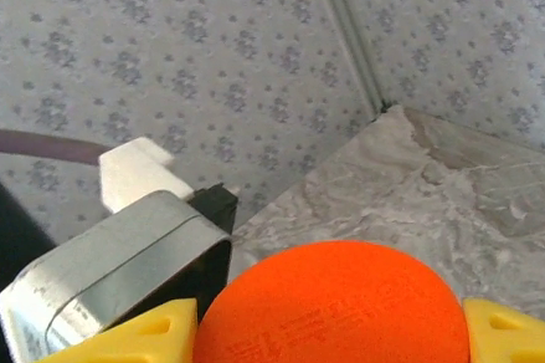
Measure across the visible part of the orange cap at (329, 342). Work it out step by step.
True size ≈ 4.4 cm
Endpoints: (195, 342), (468, 342)
Size in the image = 468 - 195 = 273 px
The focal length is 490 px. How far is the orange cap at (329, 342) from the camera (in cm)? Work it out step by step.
Depth = focal length × true size / size in the image = 490 × 4.4 / 273 = 7.9 cm
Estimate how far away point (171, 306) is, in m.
0.086
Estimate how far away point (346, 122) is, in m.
0.932
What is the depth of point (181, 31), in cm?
71.2
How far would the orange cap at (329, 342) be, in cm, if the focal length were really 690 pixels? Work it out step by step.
Depth = focal length × true size / size in the image = 690 × 4.4 / 273 = 11.1 cm
